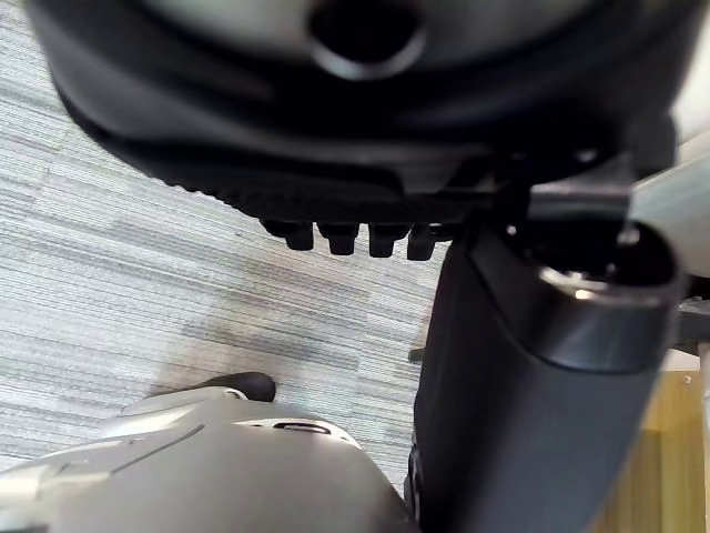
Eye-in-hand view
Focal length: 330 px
(1) Please report the distance between the lens and the point at 179,360. Use mm.
Solution: 487
(2) In the actual world, the point at 267,243 is how far from the point at 366,325, in mm?
Solution: 219
(3) Say the depth of the point at 338,453. Use mm.
Solution: 99
